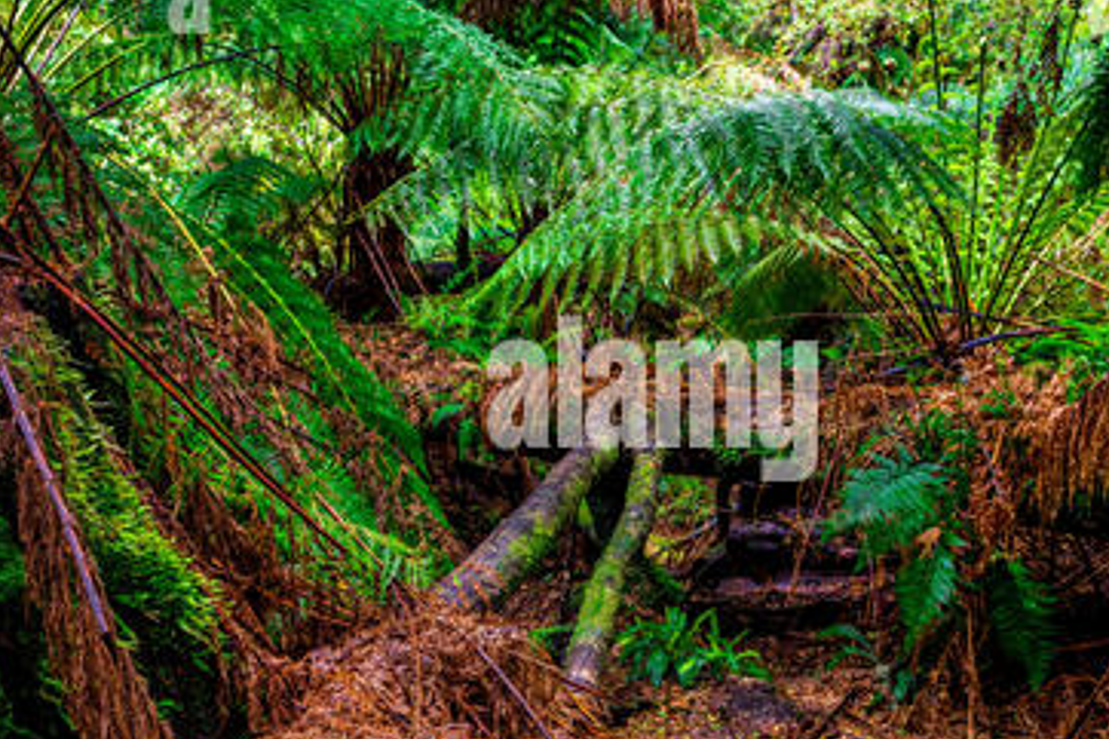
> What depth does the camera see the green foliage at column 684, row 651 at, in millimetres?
3899 millimetres.
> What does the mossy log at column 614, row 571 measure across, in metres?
0.130 metres.
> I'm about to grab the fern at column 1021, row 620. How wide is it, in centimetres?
21.5 centimetres.
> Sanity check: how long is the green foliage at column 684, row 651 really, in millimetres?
621 millimetres.
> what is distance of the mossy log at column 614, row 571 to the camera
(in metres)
4.133 metres.
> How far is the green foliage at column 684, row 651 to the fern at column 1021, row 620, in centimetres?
140.2 centimetres.
